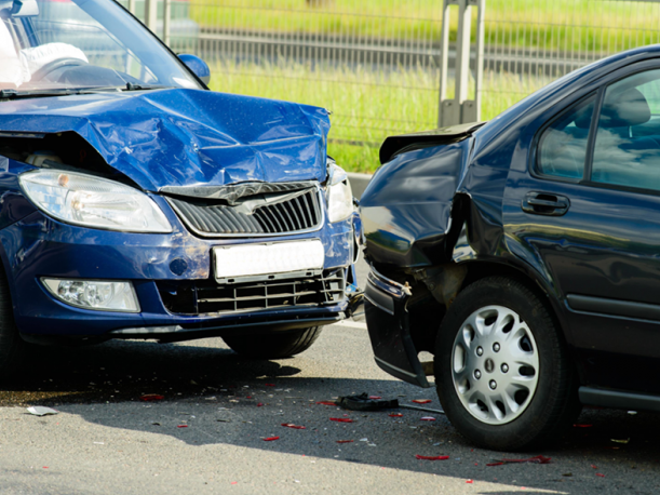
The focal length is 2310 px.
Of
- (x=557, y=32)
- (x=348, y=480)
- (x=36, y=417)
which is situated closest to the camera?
(x=348, y=480)

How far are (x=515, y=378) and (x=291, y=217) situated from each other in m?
2.27

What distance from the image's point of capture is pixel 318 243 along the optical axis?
1096 centimetres

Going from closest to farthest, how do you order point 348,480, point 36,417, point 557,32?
point 348,480, point 36,417, point 557,32

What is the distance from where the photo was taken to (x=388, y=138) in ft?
33.6

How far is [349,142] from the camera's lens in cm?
2446

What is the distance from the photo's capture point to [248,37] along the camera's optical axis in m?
25.0

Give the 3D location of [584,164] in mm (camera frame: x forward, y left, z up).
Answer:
(8802, -970, 314)

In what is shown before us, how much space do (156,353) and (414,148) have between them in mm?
3186

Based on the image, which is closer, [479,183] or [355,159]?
[479,183]

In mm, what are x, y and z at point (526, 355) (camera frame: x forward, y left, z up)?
(8863, -753, -412)

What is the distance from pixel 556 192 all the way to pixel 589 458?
1.05 meters

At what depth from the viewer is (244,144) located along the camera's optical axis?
11.0 meters

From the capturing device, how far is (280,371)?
39.7ft

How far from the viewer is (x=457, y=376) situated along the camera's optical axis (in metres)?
9.25

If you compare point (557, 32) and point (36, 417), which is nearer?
point (36, 417)

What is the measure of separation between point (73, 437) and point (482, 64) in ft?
45.6

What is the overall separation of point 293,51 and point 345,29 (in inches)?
30.9

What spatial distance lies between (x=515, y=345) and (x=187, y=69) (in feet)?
16.7

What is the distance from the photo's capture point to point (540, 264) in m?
8.75

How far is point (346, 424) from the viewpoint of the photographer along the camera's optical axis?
9976mm

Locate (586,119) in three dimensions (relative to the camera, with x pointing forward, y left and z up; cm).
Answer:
(891, -99, 49)

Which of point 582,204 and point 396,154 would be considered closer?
point 582,204
